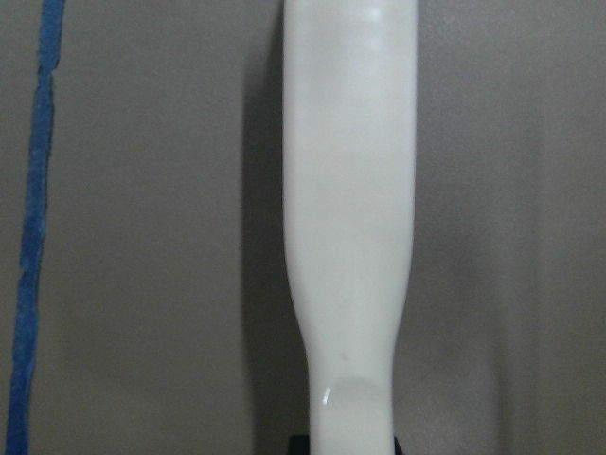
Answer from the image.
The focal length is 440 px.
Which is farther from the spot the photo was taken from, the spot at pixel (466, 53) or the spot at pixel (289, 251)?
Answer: spot at pixel (466, 53)
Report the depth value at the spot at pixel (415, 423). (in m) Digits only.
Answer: 0.185
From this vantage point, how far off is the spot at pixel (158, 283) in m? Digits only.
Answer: 0.187
